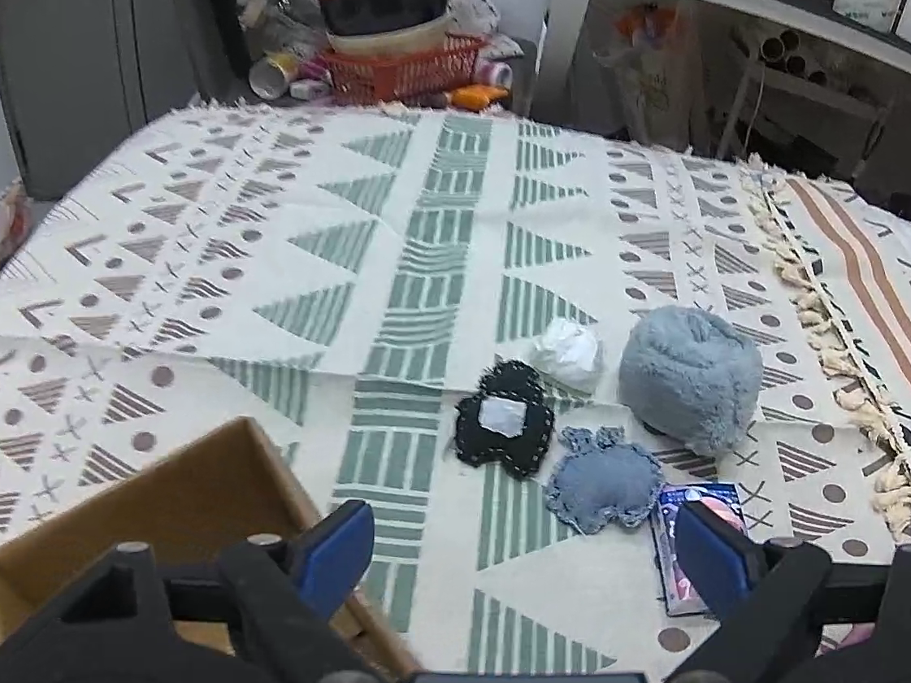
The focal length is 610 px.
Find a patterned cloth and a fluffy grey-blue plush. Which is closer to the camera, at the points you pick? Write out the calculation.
Patterned cloth: at (313, 272), depth ≈ 44.8 cm
Fluffy grey-blue plush: at (687, 371), depth ≈ 32.3 cm
Depths: 32.3 < 44.8
Closer: fluffy grey-blue plush
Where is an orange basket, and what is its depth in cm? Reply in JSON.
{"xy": [448, 67], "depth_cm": 68.7}
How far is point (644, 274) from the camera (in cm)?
48.4
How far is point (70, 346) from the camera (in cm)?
34.7
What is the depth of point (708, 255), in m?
0.518
